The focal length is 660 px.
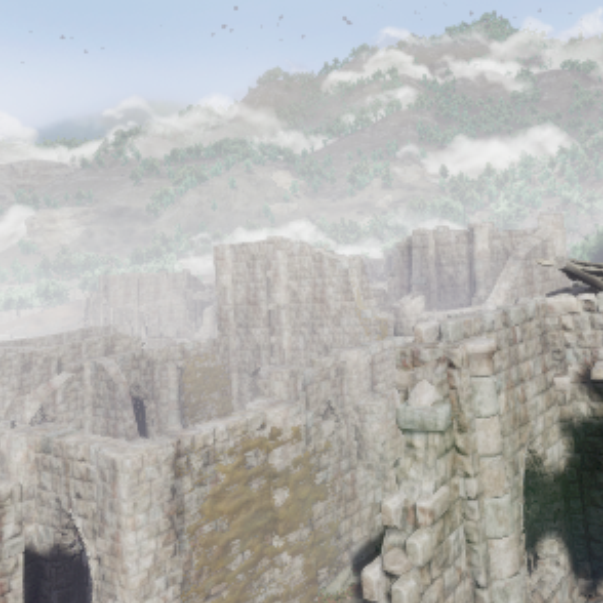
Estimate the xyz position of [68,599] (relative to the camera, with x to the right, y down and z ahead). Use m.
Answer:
(-6.01, 7.82, 20.81)

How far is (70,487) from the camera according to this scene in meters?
19.9

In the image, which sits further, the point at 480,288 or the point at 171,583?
the point at 480,288

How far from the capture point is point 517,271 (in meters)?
34.6

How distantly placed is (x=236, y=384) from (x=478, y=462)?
3481cm

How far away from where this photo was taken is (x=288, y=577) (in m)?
21.2

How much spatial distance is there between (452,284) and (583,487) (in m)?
29.0

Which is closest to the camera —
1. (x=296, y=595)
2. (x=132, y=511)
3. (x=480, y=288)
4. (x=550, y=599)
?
(x=550, y=599)

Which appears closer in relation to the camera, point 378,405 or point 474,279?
point 378,405

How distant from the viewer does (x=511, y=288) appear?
33953mm

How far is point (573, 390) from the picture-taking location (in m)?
15.9

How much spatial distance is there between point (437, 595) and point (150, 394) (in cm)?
3210

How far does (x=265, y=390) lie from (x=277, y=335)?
44.2ft

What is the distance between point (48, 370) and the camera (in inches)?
1605

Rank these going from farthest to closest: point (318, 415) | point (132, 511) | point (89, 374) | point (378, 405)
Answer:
point (89, 374) > point (318, 415) > point (378, 405) > point (132, 511)

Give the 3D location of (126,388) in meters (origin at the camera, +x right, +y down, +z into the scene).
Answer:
(-8.66, 4.18, 37.11)

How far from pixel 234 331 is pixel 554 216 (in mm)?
22011

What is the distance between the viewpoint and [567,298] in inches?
618

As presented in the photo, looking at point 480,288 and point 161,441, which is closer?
point 161,441

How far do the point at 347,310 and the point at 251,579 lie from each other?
785 inches

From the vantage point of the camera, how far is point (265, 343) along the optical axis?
143 ft

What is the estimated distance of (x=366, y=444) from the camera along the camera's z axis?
2536 cm

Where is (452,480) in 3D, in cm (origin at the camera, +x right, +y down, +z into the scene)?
(259, 294, 1139)
